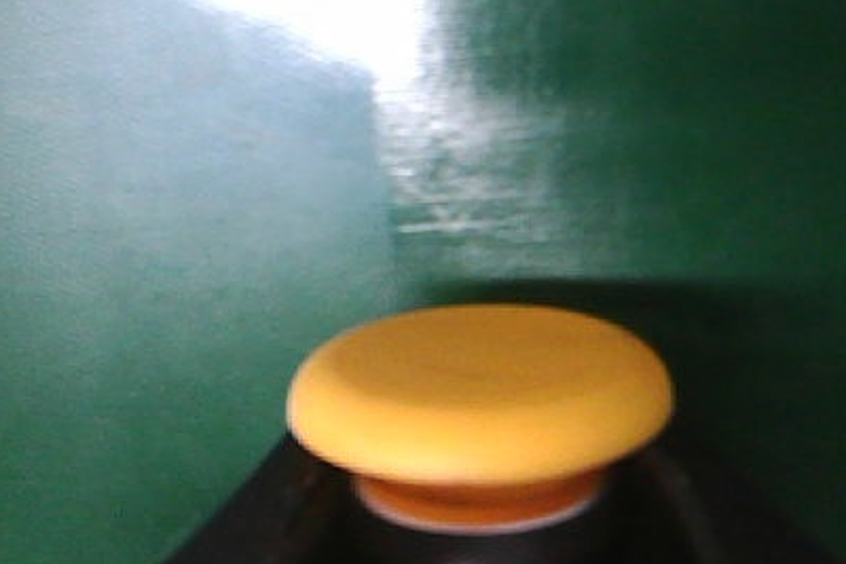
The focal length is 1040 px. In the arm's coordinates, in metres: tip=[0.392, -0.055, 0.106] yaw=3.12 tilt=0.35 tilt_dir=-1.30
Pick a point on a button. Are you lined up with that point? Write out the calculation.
Button: pixel (479, 393)
Spot straight below the gripper: (502, 474)
Error right in the image ~ 0.001 m
Error up in the image ~ 0.014 m
Image right, in the arm's axes = (cos(yaw), sin(yaw)) = (cos(3.12), sin(3.12)) = (-1.000, 0.022)
Image up, in the arm's axes = (-sin(yaw), cos(yaw)) = (-0.022, -1.000)
Move = error right * image right + error up * image up = 0.001 * (-1.000, 0.022) + 0.014 * (-0.022, -1.000) = (-0.001, -0.014) m
Target = tip + move = (0.392, -0.055) + (-0.001, -0.014) = (0.391, -0.069) m
Length of the move = sqrt((-0.001)**2 + (-0.014)**2) = 0.014 m
Lined up (within 0.02 m)? 0.014 < 0.02, so yes
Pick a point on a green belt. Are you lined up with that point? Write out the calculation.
Green belt: pixel (60, 235)
Spot straight below the gripper: (502, 474)
Error right in the image ~ -0.061 m
Error up in the image ~ 0.026 m
Image right, in the arm's axes = (cos(yaw), sin(yaw)) = (cos(3.12), sin(3.12)) = (-1.000, 0.022)
Image up, in the arm's axes = (-sin(yaw), cos(yaw)) = (-0.022, -1.000)
Move = error right * image right + error up * image up = -0.061 * (-1.000, 0.022) + 0.026 * (-0.022, -1.000) = (0.060, -0.027) m
Target = tip + move = (0.392, -0.055) + (0.060, -0.027) = (0.452, -0.082) m
Length of the move = sqrt(0.060**2 + (-0.027)**2) = 0.066 m
Lined up (within 0.02 m)? 0.066 >= 0.02, so no
